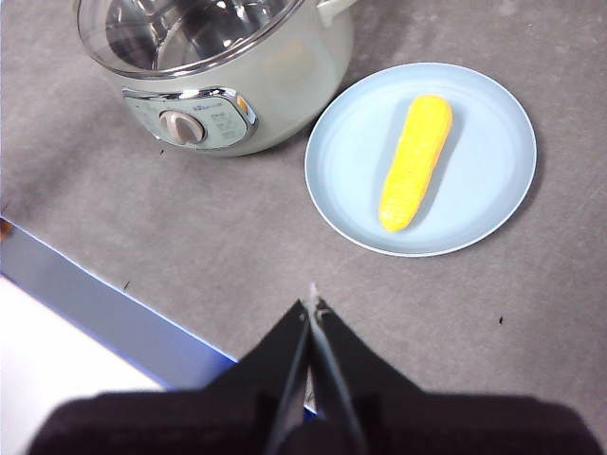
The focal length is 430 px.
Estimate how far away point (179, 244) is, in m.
0.436
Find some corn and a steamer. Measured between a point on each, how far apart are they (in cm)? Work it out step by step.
Corn: pixel (415, 162), depth ≈ 36.3 cm
Steamer: pixel (285, 85), depth ≈ 37.6 cm
Gap in the image plane ≈ 13.2 cm
Depth gap = 37.6 - 36.3 = 1.3 cm
Distance = sqrt(gap in the image plane^2 + depth gap^2) = sqrt(13.2^2 + 1.3^2) = 13.3 cm
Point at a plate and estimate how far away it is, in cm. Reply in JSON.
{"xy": [492, 114], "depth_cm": 39.6}
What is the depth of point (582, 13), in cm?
42.5
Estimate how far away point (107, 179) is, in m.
0.495
